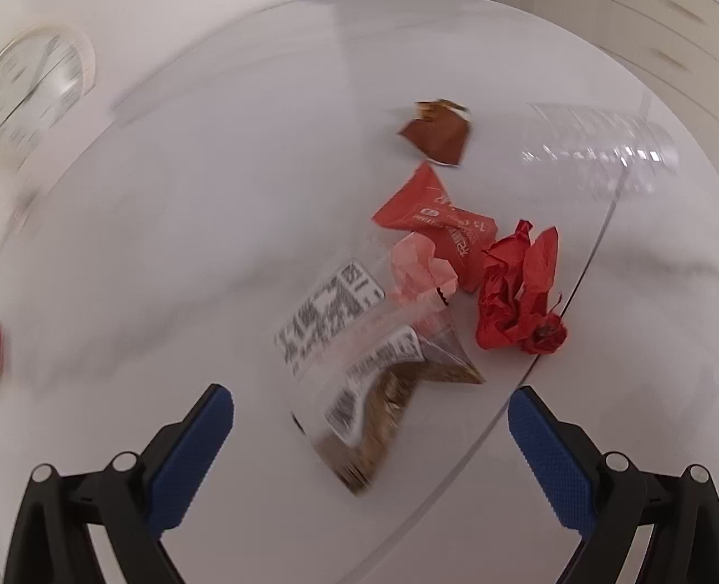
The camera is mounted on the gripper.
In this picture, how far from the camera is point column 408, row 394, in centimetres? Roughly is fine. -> about 17 cm
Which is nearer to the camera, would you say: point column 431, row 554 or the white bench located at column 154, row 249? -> point column 431, row 554
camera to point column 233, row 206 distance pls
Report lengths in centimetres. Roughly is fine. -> about 26 cm
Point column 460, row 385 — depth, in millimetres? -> about 172 mm
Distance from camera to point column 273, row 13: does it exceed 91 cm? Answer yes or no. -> no
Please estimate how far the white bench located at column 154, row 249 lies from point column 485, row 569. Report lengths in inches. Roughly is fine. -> about 13 in
